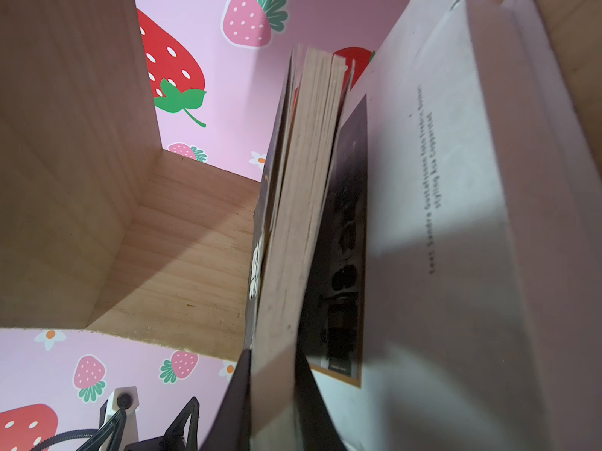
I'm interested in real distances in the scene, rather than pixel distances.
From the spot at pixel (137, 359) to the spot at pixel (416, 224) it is 76 cm.
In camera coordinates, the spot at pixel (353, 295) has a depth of 12 cm.
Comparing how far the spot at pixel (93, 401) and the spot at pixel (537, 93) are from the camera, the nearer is the spot at pixel (537, 93).
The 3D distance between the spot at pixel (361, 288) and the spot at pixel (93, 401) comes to 77 cm.
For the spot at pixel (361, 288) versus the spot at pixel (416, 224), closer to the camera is the spot at pixel (416, 224).
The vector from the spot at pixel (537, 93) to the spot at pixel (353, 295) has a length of 10 cm.
